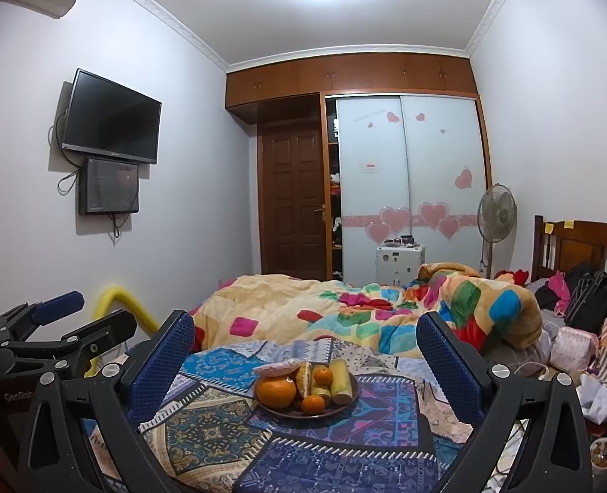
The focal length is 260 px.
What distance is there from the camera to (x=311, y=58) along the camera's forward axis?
216.1cm

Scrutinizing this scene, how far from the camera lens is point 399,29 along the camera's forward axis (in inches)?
64.70

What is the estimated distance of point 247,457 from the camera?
0.911 feet

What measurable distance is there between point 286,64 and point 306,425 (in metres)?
2.833

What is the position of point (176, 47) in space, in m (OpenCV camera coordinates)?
(-1.030, -1.596, 1.507)

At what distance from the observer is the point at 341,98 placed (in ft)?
7.235

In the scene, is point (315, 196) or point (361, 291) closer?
point (361, 291)

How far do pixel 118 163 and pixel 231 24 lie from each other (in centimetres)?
153.9

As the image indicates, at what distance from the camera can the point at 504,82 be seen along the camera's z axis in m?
1.301

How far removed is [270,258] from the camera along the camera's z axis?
317.8 centimetres

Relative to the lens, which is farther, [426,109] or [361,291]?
[426,109]

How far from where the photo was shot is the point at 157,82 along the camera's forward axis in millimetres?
1422

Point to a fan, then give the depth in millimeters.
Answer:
[497, 216], 1502 millimeters

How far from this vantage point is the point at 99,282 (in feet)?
3.652

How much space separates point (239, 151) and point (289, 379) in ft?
9.260

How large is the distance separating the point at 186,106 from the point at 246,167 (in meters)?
1.266

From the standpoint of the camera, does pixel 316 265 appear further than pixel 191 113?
Yes

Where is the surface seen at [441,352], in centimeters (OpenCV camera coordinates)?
(5.5, 4.3, 9.1)
